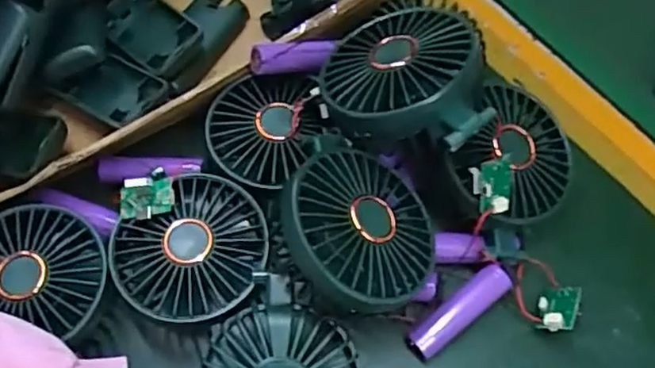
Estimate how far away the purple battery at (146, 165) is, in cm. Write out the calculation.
Edge pixels: (97, 170), (200, 170)
True size ≈ 6.7 cm
Apparent size = 200 - 97 = 103 px
Focal length ≈ 620 px
Depth = focal length * true size / apparent size = 620 * 6.7 / 103 = 40.3 cm
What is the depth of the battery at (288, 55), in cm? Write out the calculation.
Edge pixels: (249, 58), (331, 54)
True size ≈ 5.1 cm
Apparent size = sqrt((331 - 249)^2 + (58 - 54)^2) = 82 px
Depth = focal length * true size / apparent size = 620 * 5.1 / 82 = 38.6 cm
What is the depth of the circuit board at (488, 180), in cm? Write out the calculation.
Edge pixels: (495, 158), (495, 214)
True size ≈ 3.1 cm
Apparent size = 214 - 158 = 56 px
Depth = focal length * true size / apparent size = 620 * 3.1 / 56 = 34.3 cm
